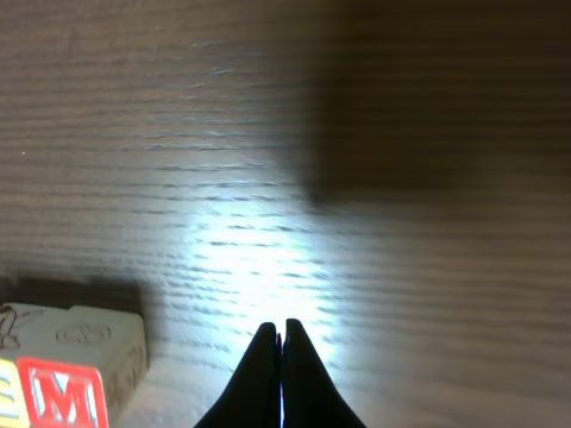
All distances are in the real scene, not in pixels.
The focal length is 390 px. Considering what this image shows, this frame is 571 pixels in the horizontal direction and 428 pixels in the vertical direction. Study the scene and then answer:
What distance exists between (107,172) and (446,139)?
0.358ft

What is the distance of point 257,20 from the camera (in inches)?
4.27

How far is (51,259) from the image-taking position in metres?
0.145

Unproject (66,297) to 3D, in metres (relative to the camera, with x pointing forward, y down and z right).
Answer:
(0.150, 0.033, -0.087)

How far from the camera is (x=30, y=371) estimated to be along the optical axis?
124mm

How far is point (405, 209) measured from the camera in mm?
122

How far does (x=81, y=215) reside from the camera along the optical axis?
137 mm

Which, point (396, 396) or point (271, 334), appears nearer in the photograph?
point (271, 334)

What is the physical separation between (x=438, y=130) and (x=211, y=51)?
0.231 ft

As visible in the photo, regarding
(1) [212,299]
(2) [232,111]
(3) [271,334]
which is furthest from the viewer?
(1) [212,299]

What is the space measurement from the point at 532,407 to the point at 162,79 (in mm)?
170

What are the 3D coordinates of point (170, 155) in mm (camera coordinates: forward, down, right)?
(125, -19, -38)

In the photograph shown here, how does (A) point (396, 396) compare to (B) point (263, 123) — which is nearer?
(B) point (263, 123)

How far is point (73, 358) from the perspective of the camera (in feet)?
0.408

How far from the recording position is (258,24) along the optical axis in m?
0.109

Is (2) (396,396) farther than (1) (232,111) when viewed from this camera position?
Yes

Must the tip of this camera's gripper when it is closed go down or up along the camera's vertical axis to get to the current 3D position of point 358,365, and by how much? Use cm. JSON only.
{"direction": "down", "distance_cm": 2.2}

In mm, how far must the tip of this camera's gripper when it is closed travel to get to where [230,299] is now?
49

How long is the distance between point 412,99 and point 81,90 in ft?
0.336

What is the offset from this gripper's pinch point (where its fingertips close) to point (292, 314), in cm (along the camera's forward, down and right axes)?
(4.5, 0.2, 0.5)

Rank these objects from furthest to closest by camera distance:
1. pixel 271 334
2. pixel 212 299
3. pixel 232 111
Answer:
pixel 212 299 → pixel 232 111 → pixel 271 334

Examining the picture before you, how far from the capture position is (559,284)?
0.124 m

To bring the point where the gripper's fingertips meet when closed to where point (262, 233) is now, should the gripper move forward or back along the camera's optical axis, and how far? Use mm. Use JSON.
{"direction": "forward", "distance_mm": 36}

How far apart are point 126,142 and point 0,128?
0.046 m

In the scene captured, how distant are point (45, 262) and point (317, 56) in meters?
0.125

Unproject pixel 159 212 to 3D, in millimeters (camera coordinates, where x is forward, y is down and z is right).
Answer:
(132, -1, -43)

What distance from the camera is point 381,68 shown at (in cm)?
10.9
